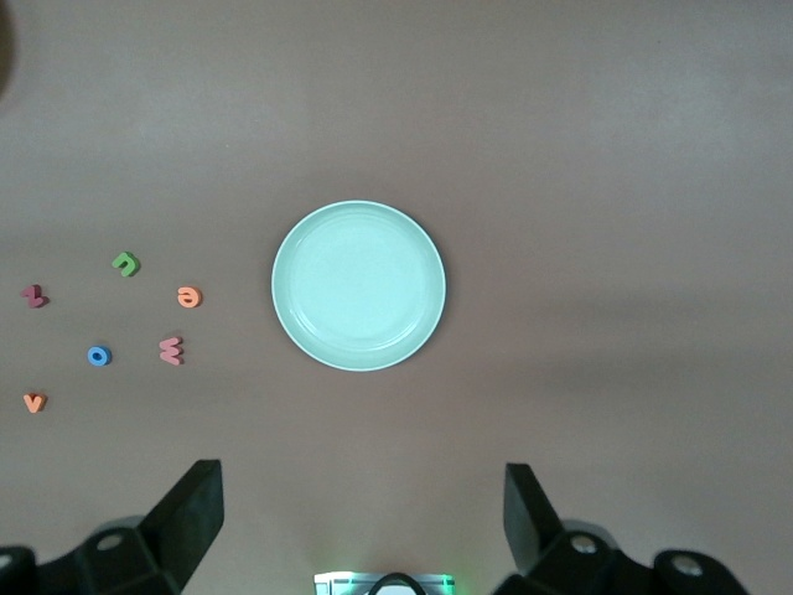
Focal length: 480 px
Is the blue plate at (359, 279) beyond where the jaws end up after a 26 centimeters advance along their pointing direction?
yes
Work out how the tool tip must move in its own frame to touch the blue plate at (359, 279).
left: 3.2 centimeters; up: 3.6 centimeters; forward: 40.6 centimeters
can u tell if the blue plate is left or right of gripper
left
